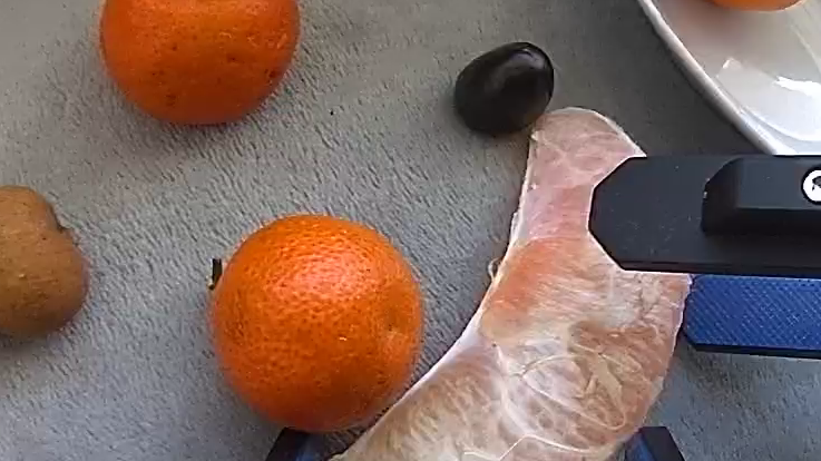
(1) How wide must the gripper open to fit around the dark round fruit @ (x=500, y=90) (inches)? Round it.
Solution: 1 in
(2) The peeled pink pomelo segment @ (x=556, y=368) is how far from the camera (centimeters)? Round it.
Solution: 12 cm
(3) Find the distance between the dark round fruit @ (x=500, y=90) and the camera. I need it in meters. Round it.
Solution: 0.15 m
